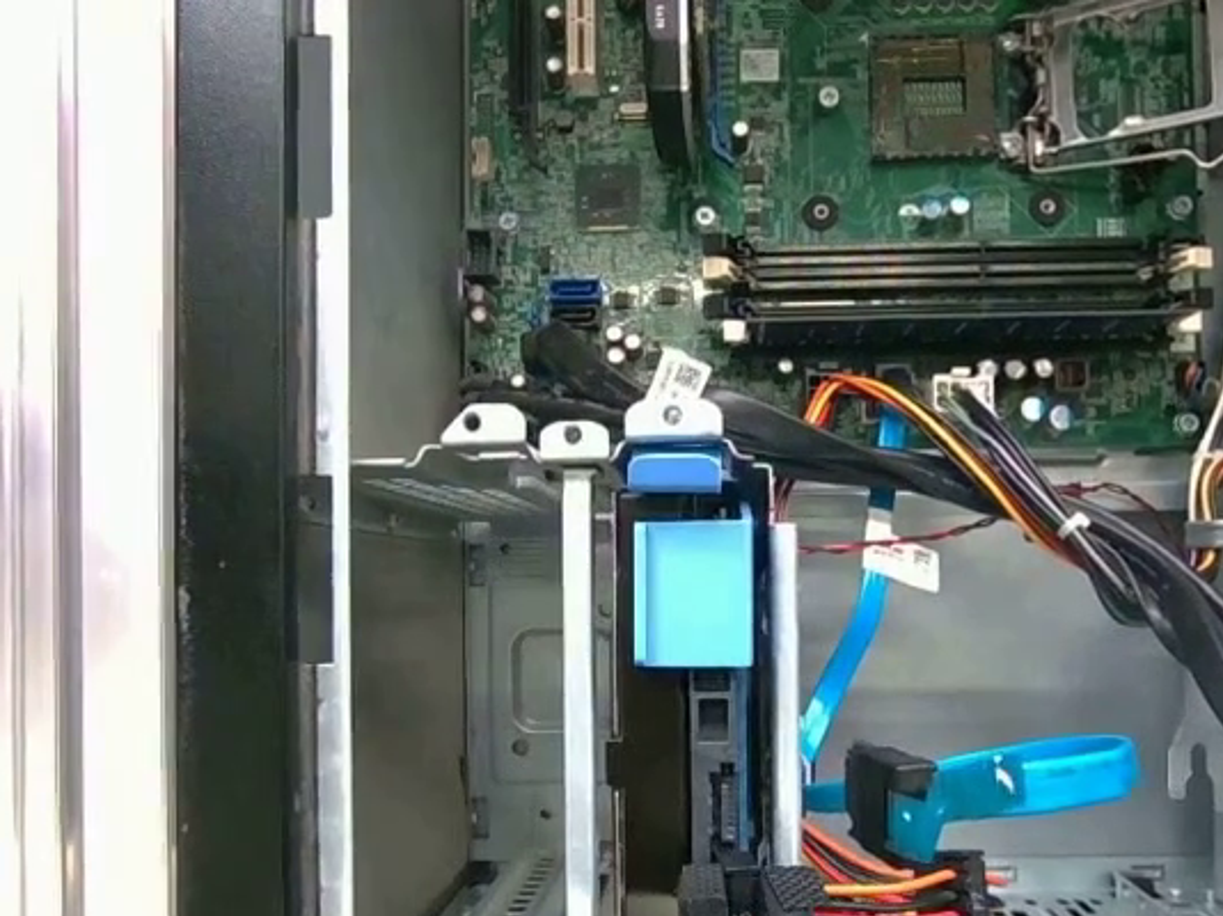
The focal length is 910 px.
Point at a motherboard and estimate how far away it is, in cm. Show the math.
Location: (786, 193)
Edges: (468, 217), (1197, 226)
Size in the image = √((1197 − 468)² + (226 − 217)²) = 729 px
Physical size ≈ 24.2 cm
Distance from the camera = focal length × physical size / size in the image = 910 × 24.2 / 729 = 30.2 cm
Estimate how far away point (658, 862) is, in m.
0.165
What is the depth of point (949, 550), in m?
0.317
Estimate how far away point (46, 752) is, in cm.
32.9
